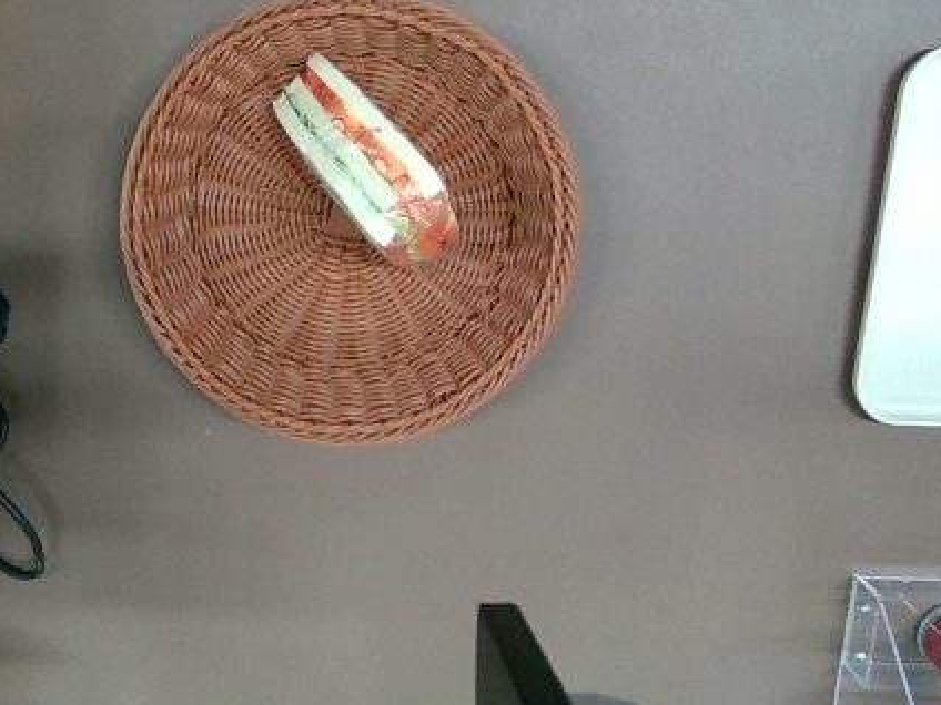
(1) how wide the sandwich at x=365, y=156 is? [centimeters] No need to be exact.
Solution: 5 centimeters
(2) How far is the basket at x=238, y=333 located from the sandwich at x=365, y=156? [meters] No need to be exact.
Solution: 0.17 meters
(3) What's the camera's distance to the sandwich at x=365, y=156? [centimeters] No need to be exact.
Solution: 50 centimeters
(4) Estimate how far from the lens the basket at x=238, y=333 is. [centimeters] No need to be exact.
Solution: 60 centimeters
